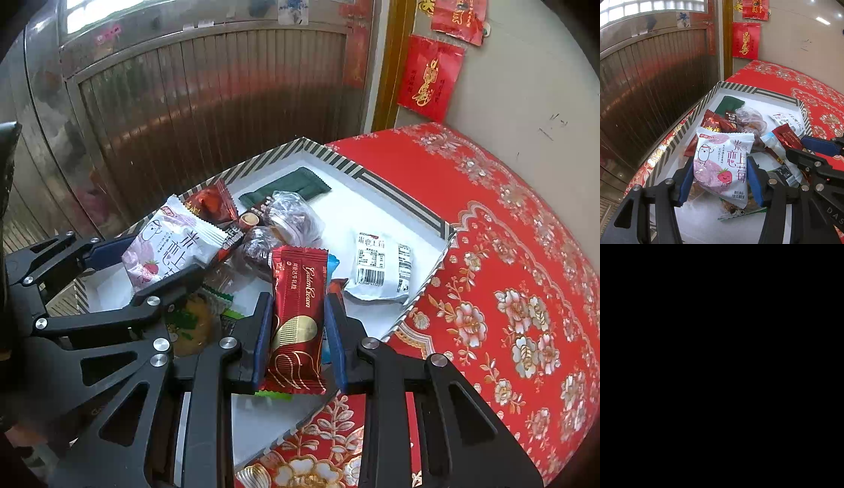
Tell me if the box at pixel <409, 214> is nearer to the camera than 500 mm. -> yes
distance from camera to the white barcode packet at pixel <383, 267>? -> approximately 181 mm
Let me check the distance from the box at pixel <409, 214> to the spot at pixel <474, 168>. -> approximately 294 mm
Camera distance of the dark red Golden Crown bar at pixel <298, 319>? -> approximately 113 mm
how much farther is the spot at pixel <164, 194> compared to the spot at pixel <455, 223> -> approximately 198 mm
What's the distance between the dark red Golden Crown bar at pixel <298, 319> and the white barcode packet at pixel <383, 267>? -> approximately 99 mm
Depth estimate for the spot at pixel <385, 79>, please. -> approximately 513 mm
